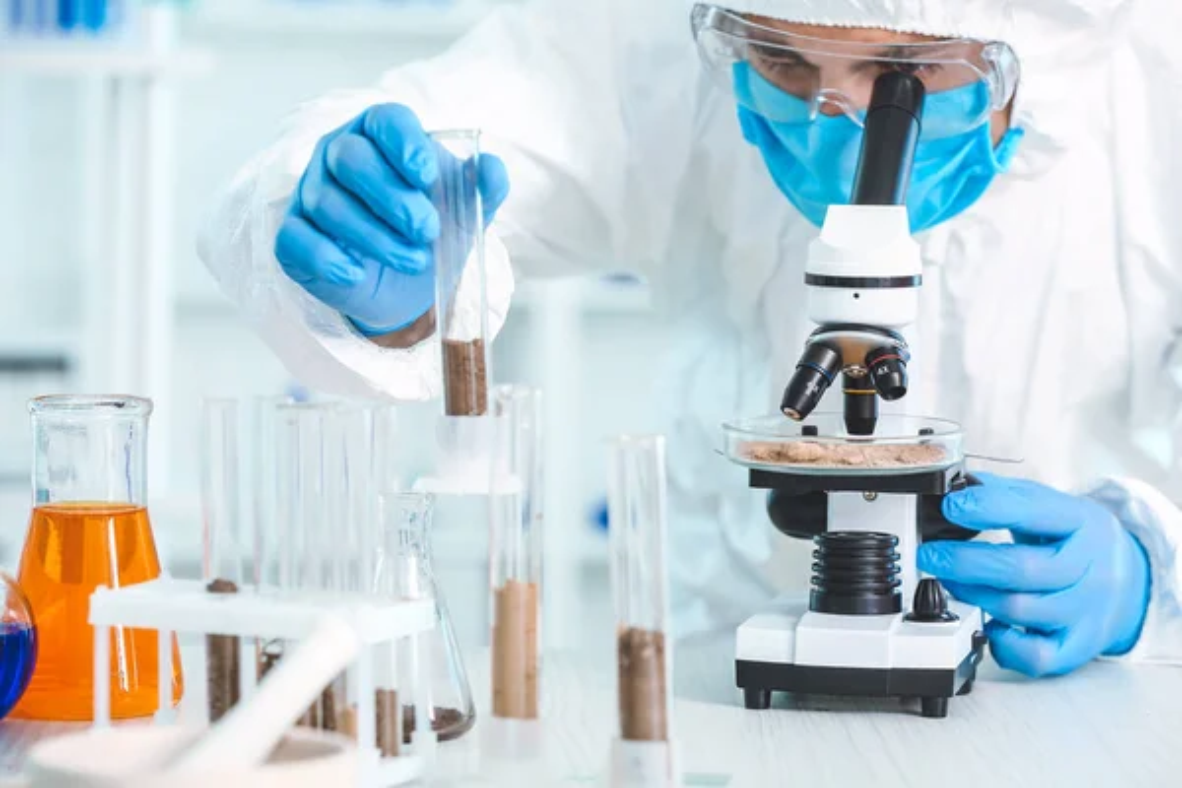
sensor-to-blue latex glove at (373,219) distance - 111 cm
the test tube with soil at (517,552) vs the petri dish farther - the petri dish
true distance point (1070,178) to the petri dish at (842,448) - 32 cm
